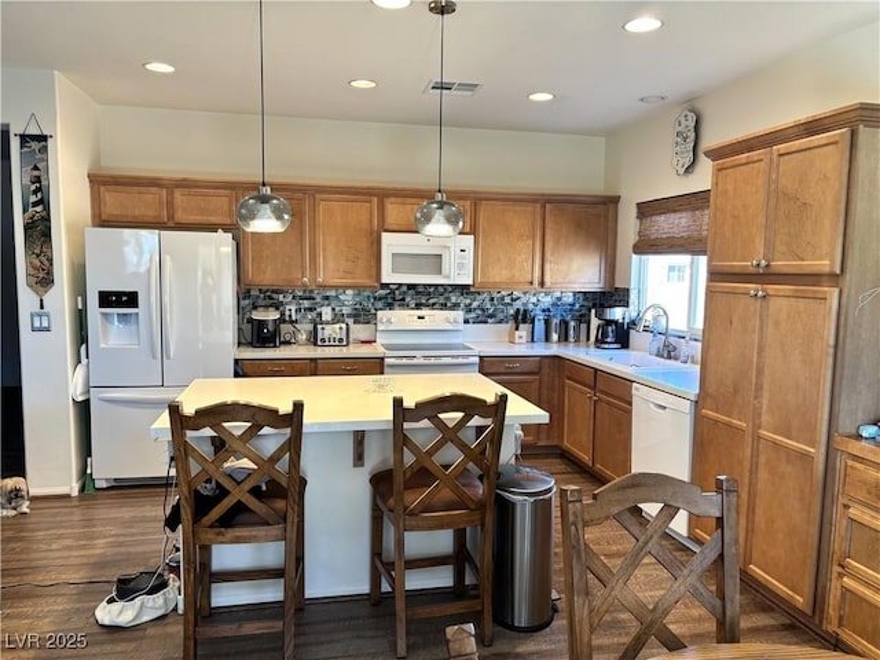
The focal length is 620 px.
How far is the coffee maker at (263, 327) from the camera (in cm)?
462.9
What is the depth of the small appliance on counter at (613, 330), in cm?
494.1
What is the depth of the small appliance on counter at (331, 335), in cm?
479.3
